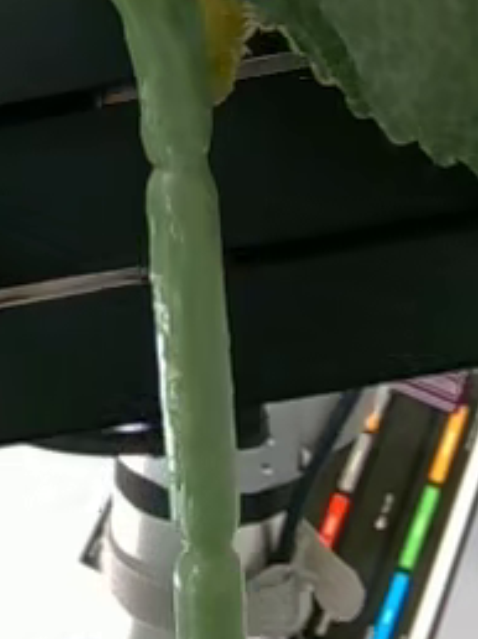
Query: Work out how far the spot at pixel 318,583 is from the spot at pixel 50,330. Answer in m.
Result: 0.232
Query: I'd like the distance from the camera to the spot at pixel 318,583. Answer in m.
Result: 0.335
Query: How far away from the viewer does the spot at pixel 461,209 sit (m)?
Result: 0.120
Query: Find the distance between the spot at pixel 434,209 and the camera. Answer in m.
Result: 0.120
